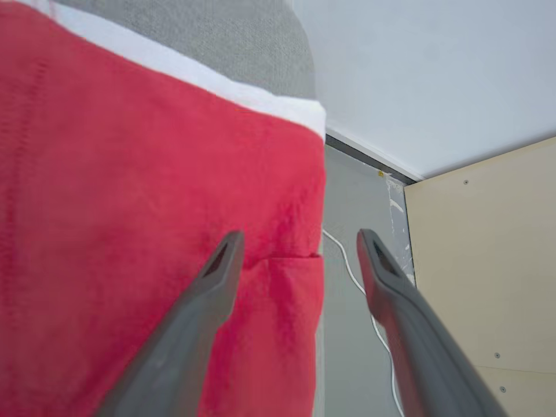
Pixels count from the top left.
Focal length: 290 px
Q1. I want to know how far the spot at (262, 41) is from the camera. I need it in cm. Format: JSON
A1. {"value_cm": 24.8}

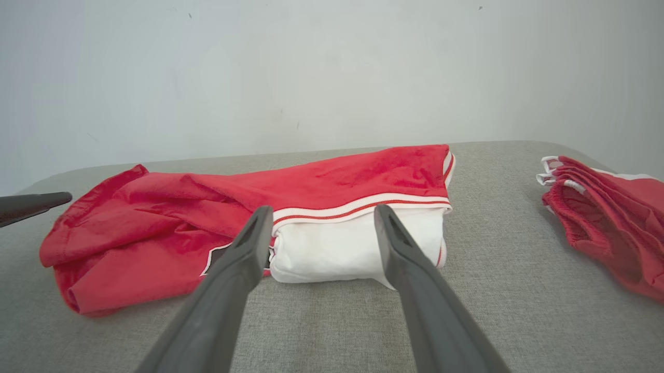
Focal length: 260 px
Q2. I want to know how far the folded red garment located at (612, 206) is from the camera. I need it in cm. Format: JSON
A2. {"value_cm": 18.4}

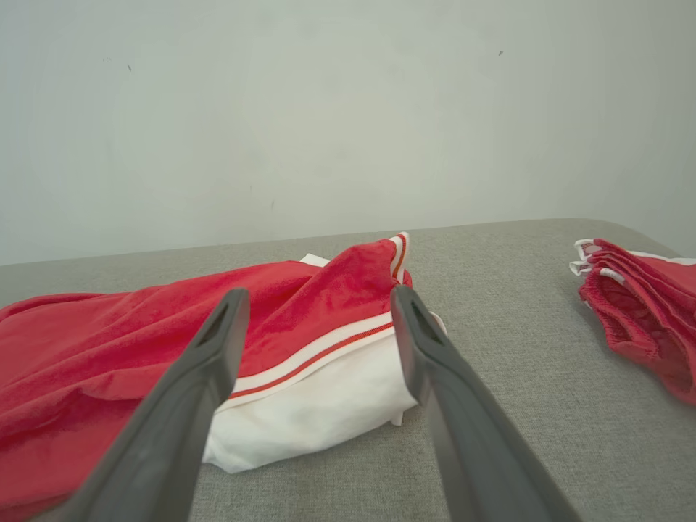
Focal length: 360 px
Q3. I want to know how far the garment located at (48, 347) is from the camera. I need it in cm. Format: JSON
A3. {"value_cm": 25.8}

